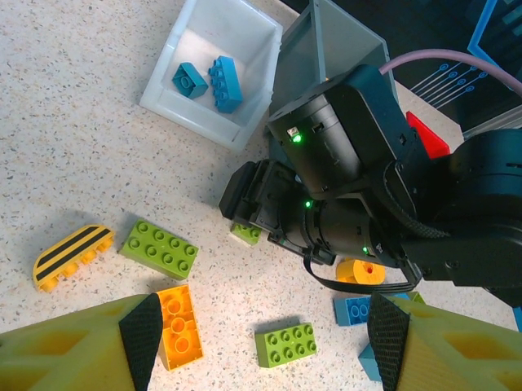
need distance the long green brick at (x=160, y=248) to the orange brick at (x=182, y=326) Answer: 7.1 centimeters.
Grasp planning: width of the long green brick at (x=160, y=248)? Answer: 3.5 centimeters.
How far away does the orange brick at (x=182, y=326) sit from the point where this was shot? Answer: 27.2 centimeters.
longest dimension the long green brick at (x=160, y=248) Answer: 6.2 centimeters.
